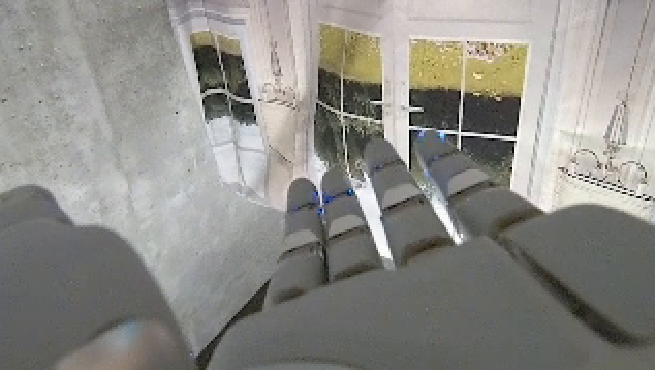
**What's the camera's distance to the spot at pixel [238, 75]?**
Approximately 90.7 centimetres.

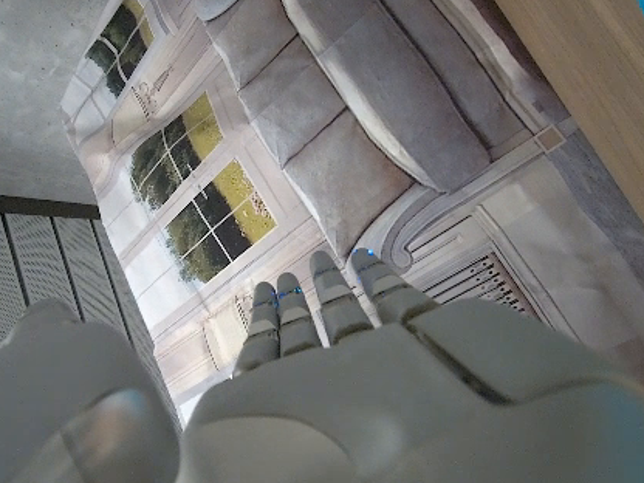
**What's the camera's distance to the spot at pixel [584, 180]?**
Approximately 53.0 centimetres.

